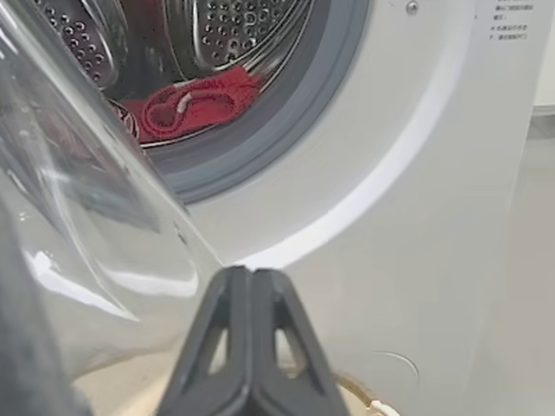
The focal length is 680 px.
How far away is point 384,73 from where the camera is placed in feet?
1.552

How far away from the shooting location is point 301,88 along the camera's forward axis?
0.467m

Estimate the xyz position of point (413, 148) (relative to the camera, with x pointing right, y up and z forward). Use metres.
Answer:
(0.096, 0.043, 0.489)

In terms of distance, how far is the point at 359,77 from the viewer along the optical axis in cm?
47.4

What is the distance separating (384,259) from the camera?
0.524 metres

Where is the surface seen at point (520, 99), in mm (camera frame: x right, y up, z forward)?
(165, 74, 470)

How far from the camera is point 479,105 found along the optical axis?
47.0 cm

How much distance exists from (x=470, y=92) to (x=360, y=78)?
7.4 centimetres

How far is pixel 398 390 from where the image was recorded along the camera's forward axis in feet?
2.012

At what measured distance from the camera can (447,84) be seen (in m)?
0.465

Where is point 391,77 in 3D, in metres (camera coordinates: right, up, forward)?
(0.079, 0.092, 0.476)

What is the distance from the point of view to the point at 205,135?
49.9 cm

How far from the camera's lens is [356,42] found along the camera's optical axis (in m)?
0.455
